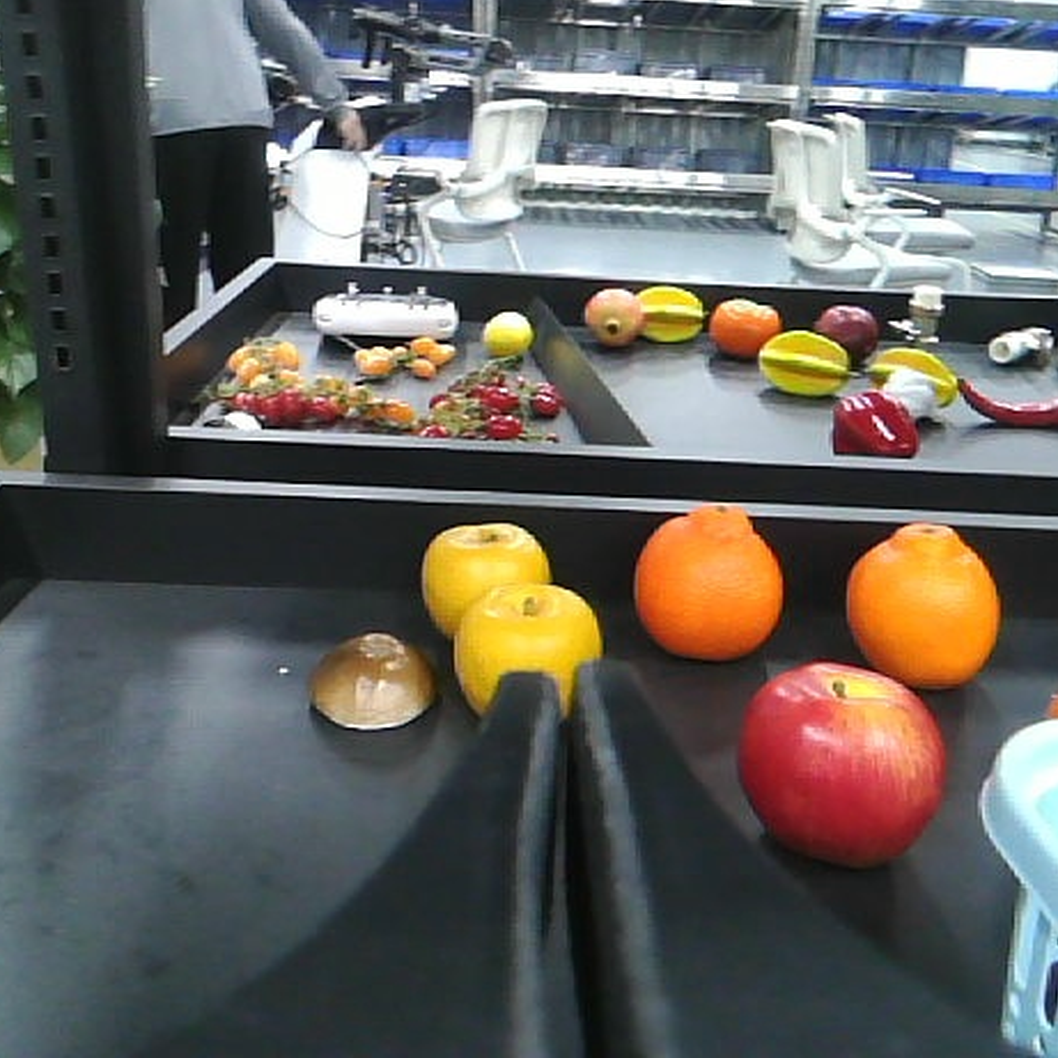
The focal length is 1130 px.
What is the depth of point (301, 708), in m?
0.628
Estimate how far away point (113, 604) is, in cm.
72.6
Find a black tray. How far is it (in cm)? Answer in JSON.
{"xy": [115, 815], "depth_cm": 53.2}
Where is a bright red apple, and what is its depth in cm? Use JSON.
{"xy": [845, 758], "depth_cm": 50.4}
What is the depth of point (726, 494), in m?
0.870
